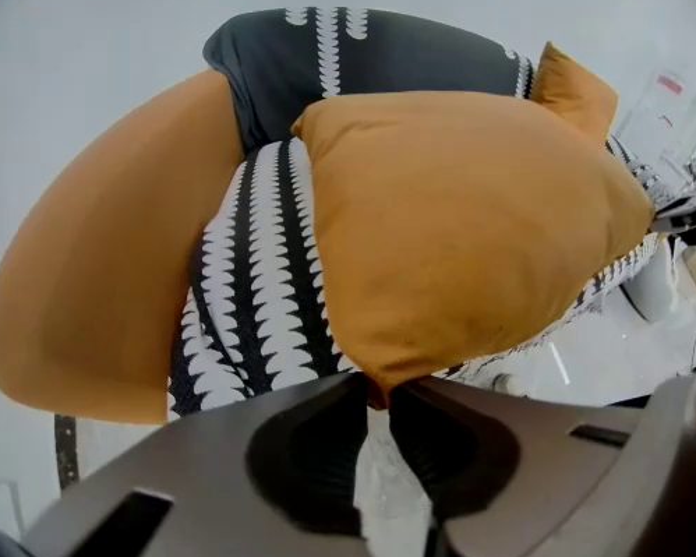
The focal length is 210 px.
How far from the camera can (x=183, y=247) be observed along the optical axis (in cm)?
20.2

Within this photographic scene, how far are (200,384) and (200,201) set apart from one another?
0.722 feet

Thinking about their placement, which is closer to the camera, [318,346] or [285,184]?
[318,346]

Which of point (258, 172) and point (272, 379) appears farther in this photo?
point (258, 172)

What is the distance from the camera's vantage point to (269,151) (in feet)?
1.250

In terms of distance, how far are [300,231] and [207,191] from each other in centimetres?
15.8

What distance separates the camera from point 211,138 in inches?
10.04

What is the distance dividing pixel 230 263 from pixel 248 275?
0.031 metres

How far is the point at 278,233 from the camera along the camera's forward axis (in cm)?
24.3

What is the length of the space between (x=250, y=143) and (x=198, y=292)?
0.368m

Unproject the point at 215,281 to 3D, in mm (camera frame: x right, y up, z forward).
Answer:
(-143, -4, 208)

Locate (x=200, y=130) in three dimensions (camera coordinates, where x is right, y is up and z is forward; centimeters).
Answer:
(-21.2, 20.4, 22.4)

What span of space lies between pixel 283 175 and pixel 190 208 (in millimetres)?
157

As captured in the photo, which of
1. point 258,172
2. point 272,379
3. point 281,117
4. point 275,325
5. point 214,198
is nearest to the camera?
point 272,379

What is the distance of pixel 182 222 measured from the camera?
0.200m

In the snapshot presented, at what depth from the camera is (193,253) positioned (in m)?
0.219

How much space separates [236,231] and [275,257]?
3.06 inches

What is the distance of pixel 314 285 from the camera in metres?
0.207

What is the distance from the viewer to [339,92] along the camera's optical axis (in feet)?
1.190

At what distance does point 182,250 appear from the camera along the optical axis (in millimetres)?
199

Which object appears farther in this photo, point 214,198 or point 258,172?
point 258,172

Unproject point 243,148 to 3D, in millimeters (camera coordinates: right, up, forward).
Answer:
(-229, 276, 383)

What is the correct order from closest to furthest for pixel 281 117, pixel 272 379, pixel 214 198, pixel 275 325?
pixel 272 379 → pixel 275 325 → pixel 214 198 → pixel 281 117
